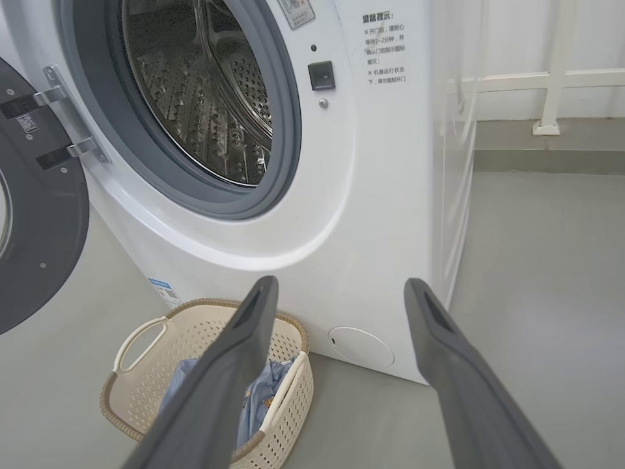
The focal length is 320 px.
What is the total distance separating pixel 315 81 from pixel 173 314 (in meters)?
0.457

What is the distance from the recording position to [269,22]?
26.4cm

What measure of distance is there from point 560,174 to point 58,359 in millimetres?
1342

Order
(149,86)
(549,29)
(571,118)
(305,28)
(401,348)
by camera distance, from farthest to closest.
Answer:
(571,118) > (549,29) > (149,86) > (401,348) > (305,28)

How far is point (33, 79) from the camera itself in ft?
1.350

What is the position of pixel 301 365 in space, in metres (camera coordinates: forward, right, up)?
(0.410, -0.013, -0.169)

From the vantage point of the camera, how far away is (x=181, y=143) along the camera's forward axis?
0.518m

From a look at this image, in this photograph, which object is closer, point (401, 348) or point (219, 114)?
point (401, 348)

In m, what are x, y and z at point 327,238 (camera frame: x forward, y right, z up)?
(0.359, 0.018, -0.005)

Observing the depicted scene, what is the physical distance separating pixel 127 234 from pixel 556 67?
109.6cm

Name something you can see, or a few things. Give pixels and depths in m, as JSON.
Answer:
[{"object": "white railing", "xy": [566, 78], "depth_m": 0.805}]

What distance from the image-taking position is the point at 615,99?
885 mm

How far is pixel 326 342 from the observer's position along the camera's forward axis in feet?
1.651

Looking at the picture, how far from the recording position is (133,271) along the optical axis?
94.5 cm

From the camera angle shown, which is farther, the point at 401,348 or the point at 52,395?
the point at 52,395

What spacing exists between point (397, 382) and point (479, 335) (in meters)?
0.166

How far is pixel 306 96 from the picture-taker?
0.288 meters

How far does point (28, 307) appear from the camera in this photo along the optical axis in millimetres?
492
